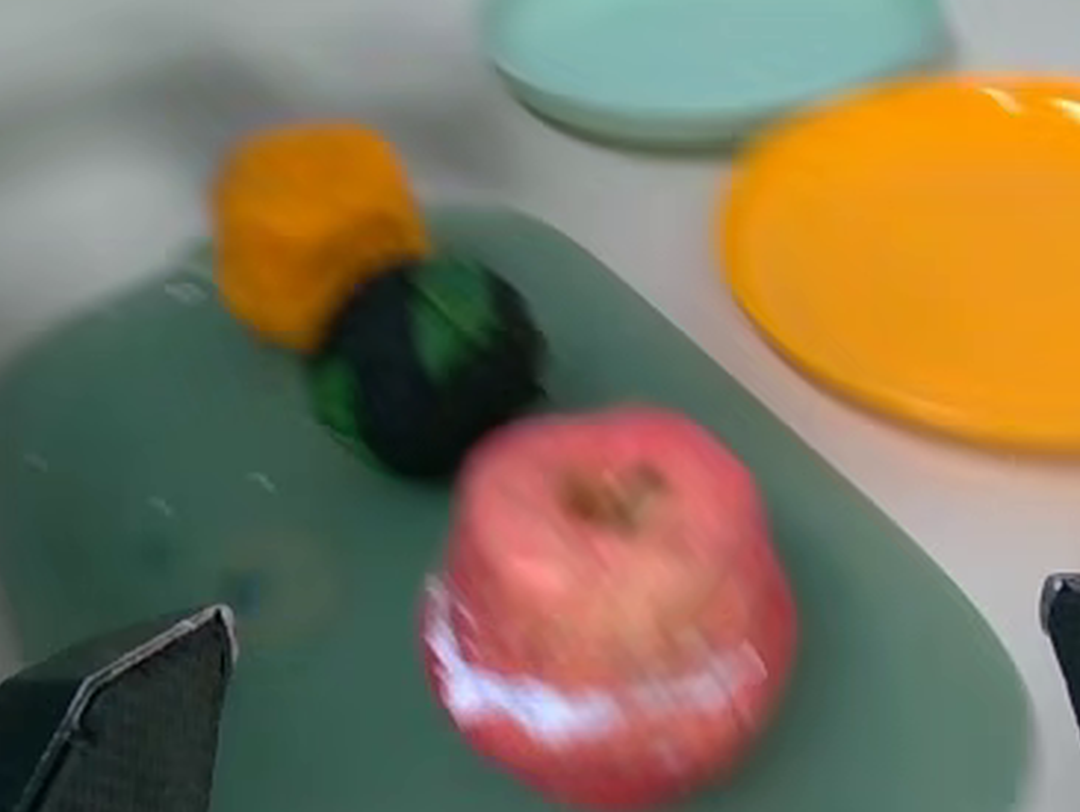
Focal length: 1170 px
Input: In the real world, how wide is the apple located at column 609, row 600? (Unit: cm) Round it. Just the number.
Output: 7
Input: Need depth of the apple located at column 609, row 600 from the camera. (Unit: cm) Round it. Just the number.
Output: 21
